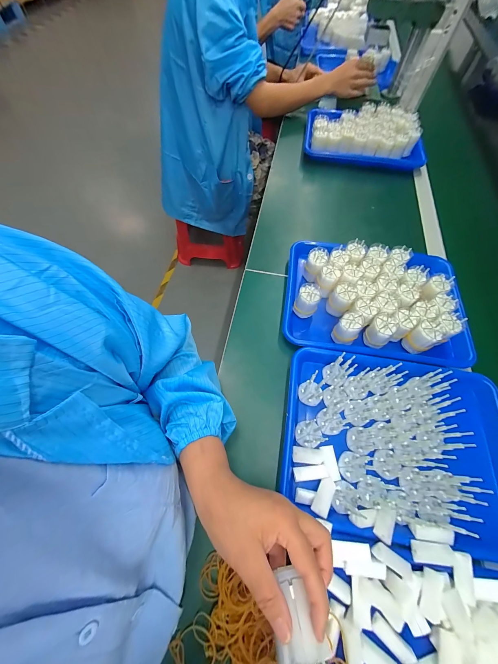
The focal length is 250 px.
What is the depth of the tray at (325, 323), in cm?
47.3
